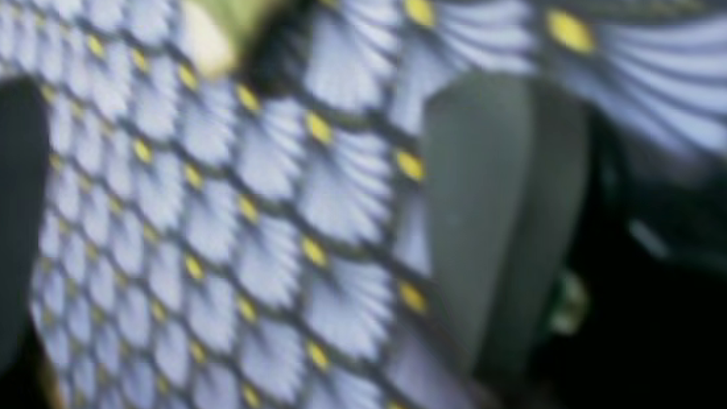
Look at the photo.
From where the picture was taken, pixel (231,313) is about 0.212 metres away.
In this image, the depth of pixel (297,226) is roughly 0.178 metres.
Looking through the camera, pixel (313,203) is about 0.170 metres away.
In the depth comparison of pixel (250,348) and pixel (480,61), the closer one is pixel (480,61).
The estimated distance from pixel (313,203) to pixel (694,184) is 0.086 metres.
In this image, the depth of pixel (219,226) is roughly 0.207 metres.
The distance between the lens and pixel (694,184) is 0.106 metres.
